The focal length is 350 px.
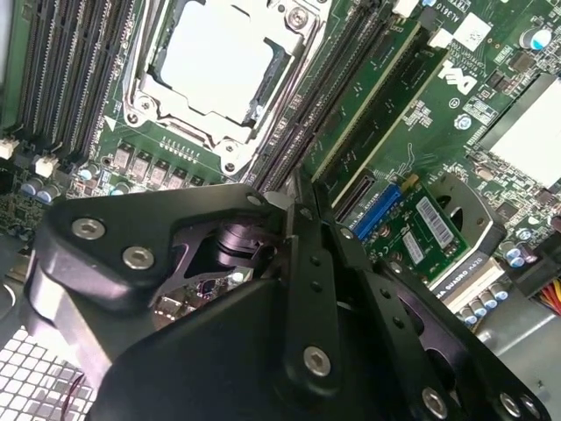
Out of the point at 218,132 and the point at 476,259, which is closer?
the point at 476,259

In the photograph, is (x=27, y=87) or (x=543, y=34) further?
(x=27, y=87)

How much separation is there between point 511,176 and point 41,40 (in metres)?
0.250

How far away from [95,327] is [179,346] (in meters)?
0.017

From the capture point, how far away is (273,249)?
0.117m

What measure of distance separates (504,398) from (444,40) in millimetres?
127

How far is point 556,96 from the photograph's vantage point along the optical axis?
161mm

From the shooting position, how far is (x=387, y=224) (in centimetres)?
18.6

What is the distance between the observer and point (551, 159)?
175 millimetres

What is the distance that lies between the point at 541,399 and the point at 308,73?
223 mm

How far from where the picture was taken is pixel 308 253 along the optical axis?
9.7 centimetres

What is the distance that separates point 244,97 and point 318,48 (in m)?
0.041

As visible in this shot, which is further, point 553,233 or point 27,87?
point 553,233

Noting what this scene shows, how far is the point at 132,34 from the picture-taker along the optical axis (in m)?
0.158

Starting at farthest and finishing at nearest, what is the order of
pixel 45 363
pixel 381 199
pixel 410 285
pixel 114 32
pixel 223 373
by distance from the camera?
pixel 45 363, pixel 381 199, pixel 114 32, pixel 410 285, pixel 223 373

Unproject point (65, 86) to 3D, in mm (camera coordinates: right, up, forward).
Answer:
(-107, 60, 171)

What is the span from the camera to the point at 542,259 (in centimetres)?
20.8

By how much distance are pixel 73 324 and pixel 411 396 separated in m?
0.067

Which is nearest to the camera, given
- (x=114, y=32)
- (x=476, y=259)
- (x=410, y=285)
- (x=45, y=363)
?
(x=410, y=285)

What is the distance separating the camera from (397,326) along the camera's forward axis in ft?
0.274

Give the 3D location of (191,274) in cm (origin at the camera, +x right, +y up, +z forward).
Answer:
(-2.5, -1.9, 10.1)

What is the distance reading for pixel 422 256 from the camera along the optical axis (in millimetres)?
151

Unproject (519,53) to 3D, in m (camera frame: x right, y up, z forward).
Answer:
(0.111, 0.071, 0.158)
